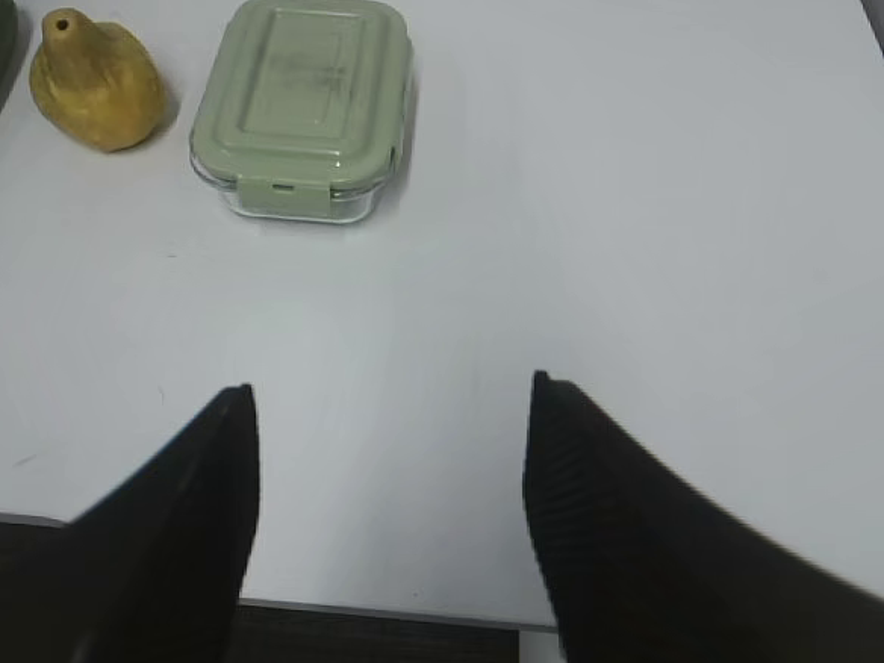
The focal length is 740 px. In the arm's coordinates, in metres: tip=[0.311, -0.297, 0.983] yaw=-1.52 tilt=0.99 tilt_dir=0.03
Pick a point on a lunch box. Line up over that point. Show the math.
Lunch box: at (301, 105)
Where the gripper would land: (371, 627)
Gap right in the picture ~ -0.037 m
Gap up in the picture ~ 0.236 m
Picture right, in the arm's axes = (cos(yaw), sin(yaw)) = (cos(-1.52), sin(-1.52)) = (0.051, -0.999)
Picture up, in the arm's axes = (-sin(yaw), cos(yaw)) = (0.999, 0.051)
Move = gap right * picture right + gap up * picture up = -0.037 * (0.051, -0.999) + 0.236 * (0.999, 0.051) = (0.234, 0.049) m
Goal = tip + move = (0.311, -0.297) + (0.234, 0.049) = (0.545, -0.248) m
Length of the move = sqrt(0.234**2 + 0.049**2) = 0.239 m
Already lined up (within 0.02 m)? 0.239 >= 0.02, so no
